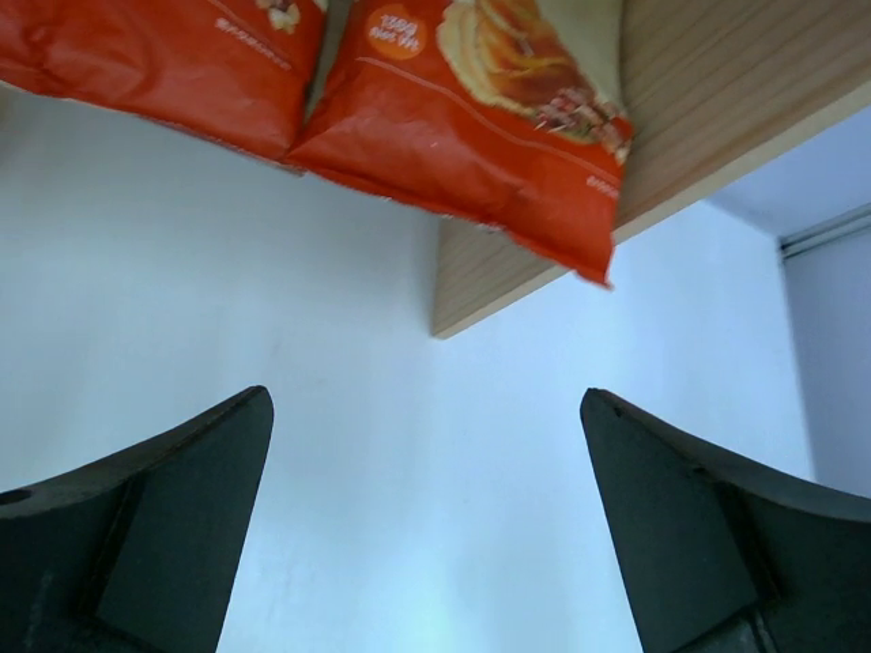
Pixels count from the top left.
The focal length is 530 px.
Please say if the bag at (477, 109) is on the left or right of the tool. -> right
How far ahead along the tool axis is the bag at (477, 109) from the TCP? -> around 15.8 cm
